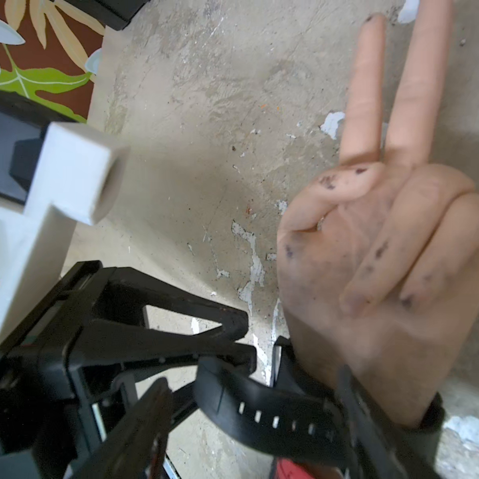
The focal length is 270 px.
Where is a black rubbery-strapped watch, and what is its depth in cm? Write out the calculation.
Pixel: (300, 421)
Edge pixels: (198, 367), (435, 454)
Size in pixels = √((435 − 198)² + (454 − 367)²) = 252 px
Actual size ≈ 9.3 cm
Depth = focal length × actual size ÷ size in pixels = 270 × 9.3 ÷ 252 = 10.0 cm
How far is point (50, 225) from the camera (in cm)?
10.1
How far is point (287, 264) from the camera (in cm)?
12.8
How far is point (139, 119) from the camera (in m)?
0.38
